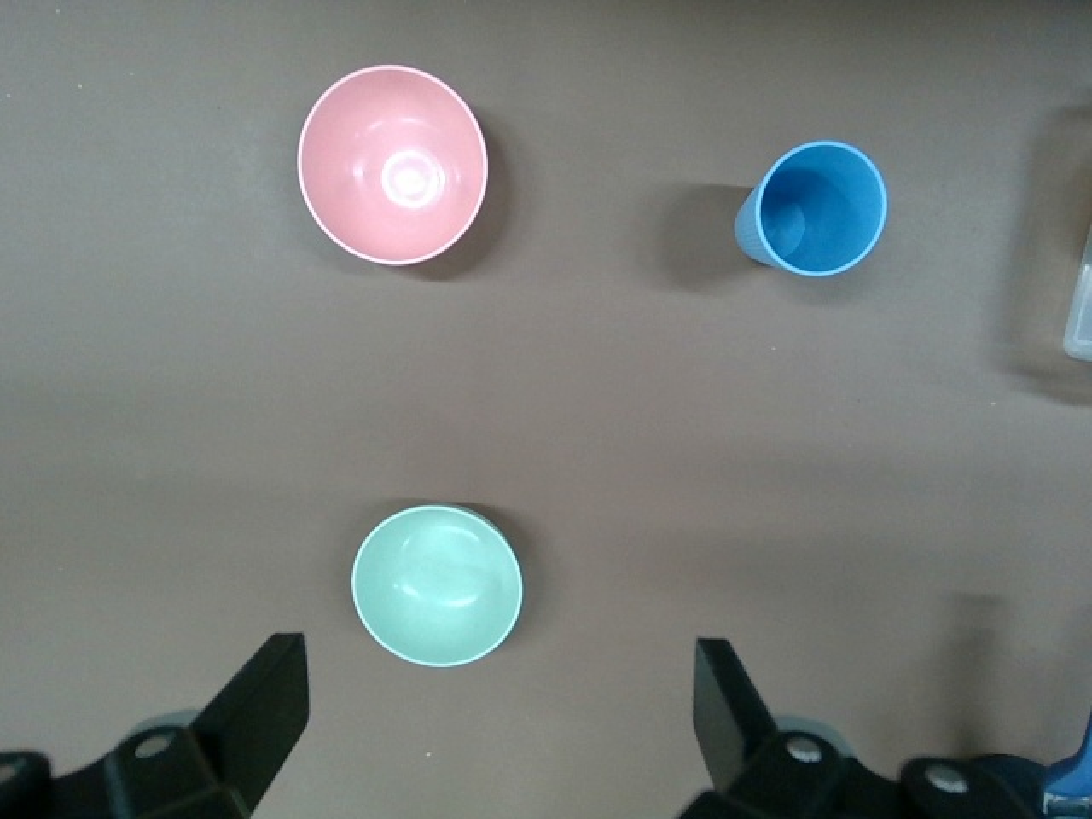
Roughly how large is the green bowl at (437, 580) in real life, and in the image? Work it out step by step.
True size: about 13.7 cm
Opposite edges: (352, 586), (521, 586)
Size in pixels = 521 - 352 = 169 px
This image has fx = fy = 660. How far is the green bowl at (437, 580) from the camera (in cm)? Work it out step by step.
Depth = focal length * true size / size in pixels = 660 * 13.7 / 169 = 53.5 cm
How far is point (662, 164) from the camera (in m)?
0.514
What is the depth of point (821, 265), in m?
0.459
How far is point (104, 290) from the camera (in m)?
0.540
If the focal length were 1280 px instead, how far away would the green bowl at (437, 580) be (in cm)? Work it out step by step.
Depth = focal length * true size / size in pixels = 1280 * 13.7 / 169 = 103.8 cm
